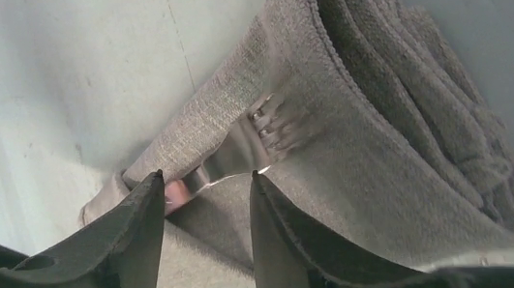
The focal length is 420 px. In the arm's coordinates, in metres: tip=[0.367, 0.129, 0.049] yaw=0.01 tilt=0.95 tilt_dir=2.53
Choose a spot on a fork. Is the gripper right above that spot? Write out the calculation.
Fork: at (265, 133)
Going straight down, the gripper lands at: (237, 168)
Error right in the picture ≈ 0.014 m
Error up in the picture ≈ 0.019 m
Picture right, in the arm's axes = (cos(yaw), sin(yaw)) = (cos(0.01), sin(0.01)) = (1.000, 0.010)
Picture up, in the arm's axes = (-sin(yaw), cos(yaw)) = (-0.010, 1.000)
Move = error right × picture right + error up × picture up = 0.014 × (1.000, 0.010) + 0.019 × (-0.010, 1.000) = (0.014, 0.019) m
New position = tip + move = (0.367, 0.129) + (0.014, 0.019) = (0.381, 0.148) m
Length of the move = √(0.014² + 0.019²) = 0.024 m
Lined up (within 0.02 m)? 0.024 ≥ 0.02, so no
